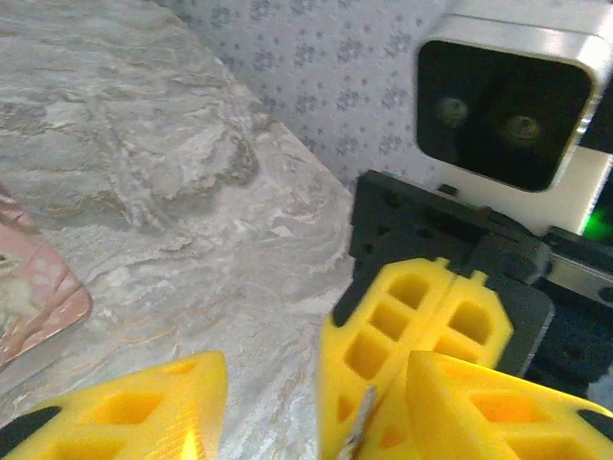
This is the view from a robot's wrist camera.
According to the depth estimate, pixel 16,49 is 0.421 m from the camera.
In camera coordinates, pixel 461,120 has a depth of 0.102 m.
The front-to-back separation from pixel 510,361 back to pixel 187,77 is 0.501 m.
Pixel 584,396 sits 0.127 m from the camera.
